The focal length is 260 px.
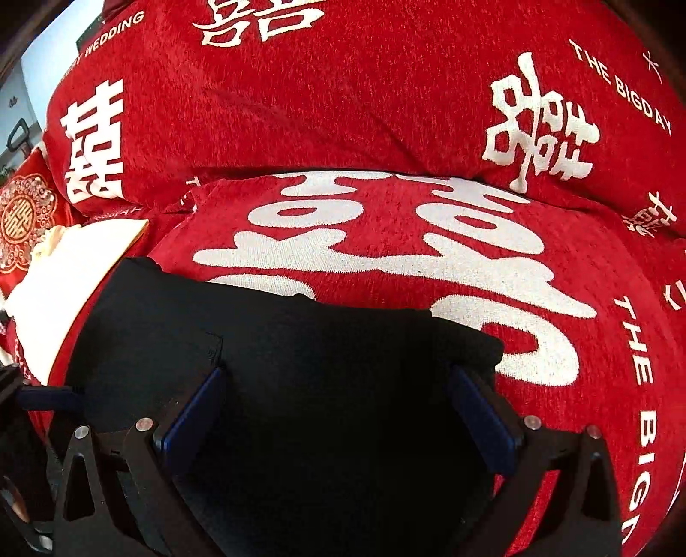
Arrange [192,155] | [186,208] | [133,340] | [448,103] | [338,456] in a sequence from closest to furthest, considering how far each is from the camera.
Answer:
[338,456] → [133,340] → [448,103] → [192,155] → [186,208]

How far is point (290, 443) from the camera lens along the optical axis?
104 millimetres

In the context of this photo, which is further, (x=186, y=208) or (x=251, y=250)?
(x=186, y=208)

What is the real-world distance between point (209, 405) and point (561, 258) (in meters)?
0.31

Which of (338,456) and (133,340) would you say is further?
(133,340)

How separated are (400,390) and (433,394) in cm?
1.6

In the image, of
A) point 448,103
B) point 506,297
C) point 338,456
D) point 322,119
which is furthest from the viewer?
point 322,119

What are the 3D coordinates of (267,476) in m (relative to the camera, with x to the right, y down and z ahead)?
(-0.031, 0.083, 0.094)

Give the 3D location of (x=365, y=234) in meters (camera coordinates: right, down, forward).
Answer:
(0.028, -0.055, 0.246)

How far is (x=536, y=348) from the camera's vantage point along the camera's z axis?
14.0 centimetres

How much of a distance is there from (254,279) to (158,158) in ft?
1.24

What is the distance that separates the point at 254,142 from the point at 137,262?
0.24m

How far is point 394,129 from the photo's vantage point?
27.4 centimetres

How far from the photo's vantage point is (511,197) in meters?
0.28

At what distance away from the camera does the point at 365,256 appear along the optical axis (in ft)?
0.73

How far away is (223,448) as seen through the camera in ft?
0.33

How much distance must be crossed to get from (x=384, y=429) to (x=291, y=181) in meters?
0.34

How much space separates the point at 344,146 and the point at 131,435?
0.35m

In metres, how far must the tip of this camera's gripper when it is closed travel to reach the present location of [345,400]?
0.02

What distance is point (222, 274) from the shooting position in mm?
234

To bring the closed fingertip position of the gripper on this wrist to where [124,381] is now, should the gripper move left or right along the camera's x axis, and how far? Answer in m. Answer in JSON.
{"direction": "left", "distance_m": 0.135}

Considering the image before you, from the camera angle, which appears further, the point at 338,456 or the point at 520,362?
the point at 520,362

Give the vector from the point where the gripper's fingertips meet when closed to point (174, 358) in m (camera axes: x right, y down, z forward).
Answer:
(-0.096, 0.002, 0.001)

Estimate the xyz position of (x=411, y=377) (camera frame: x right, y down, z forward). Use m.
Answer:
(0.036, 0.041, 0.118)

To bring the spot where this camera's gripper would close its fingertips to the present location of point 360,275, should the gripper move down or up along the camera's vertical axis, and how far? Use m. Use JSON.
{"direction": "up", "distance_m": 0.049}

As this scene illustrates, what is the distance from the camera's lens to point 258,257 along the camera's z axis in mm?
244

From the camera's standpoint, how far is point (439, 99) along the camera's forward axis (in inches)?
9.11
